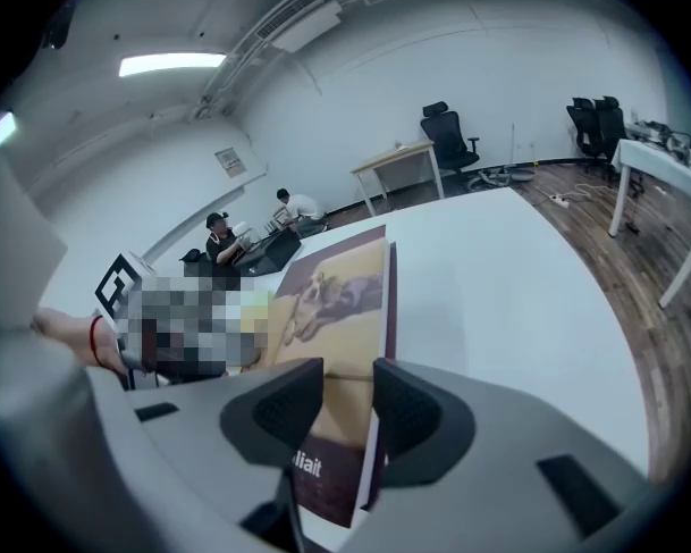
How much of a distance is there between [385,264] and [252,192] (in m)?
3.623

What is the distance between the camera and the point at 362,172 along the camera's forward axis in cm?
179.2

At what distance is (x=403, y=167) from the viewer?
241.4cm

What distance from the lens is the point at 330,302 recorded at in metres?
0.132

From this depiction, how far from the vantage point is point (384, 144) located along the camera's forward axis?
2247mm

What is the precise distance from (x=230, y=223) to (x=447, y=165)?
330.6 cm

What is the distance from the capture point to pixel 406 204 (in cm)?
228.4

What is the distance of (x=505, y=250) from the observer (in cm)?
20.1

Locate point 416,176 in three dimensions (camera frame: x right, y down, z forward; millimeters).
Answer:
(1176, -1648, 2449)

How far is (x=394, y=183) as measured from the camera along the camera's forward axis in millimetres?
2660

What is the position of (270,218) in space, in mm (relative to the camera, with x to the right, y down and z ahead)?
(-1501, -1155, 3162)

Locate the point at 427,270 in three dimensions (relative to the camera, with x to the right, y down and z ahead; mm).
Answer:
(128, -9, 252)

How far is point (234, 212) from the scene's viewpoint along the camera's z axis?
2550 mm

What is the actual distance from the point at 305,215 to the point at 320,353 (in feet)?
8.998

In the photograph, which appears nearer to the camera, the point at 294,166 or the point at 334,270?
the point at 334,270

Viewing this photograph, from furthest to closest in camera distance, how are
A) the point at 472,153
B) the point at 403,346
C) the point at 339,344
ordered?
the point at 472,153 > the point at 403,346 > the point at 339,344

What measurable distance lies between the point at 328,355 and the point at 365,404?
40 millimetres

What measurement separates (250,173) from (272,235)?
10.663 feet

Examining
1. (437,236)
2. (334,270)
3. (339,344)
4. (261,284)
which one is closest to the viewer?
(339,344)

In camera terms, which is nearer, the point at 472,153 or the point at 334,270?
the point at 334,270

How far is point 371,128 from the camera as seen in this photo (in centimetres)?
211.7

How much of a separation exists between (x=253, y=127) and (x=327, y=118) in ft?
5.114

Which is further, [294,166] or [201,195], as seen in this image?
[294,166]
